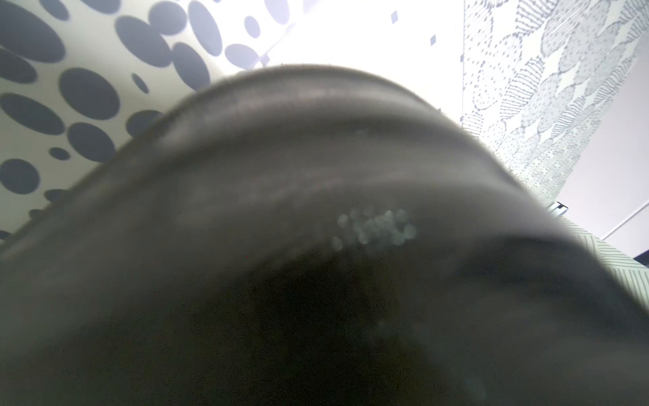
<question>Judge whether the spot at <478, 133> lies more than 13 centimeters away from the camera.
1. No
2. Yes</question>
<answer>2. Yes</answer>
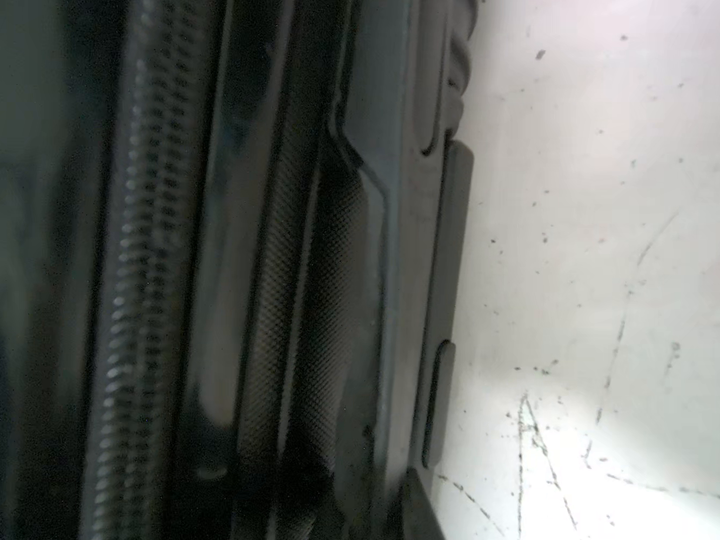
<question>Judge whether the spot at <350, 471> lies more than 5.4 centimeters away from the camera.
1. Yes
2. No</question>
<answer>1. Yes</answer>
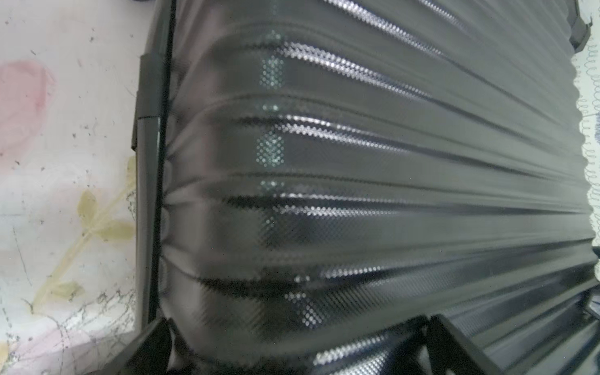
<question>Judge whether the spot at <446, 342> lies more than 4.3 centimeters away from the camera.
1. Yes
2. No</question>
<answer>1. Yes</answer>
